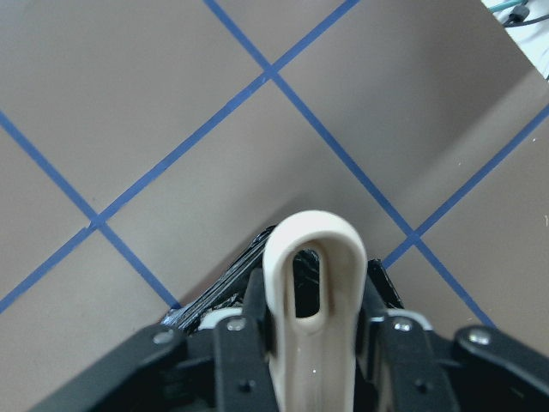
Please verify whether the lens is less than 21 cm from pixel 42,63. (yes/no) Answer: no
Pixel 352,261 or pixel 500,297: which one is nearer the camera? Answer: pixel 352,261
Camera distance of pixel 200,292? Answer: 39.4 cm
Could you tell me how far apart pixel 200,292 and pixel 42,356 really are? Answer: 15.7 cm
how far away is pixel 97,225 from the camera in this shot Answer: 38.6 cm
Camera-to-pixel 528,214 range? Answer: 44.3 cm
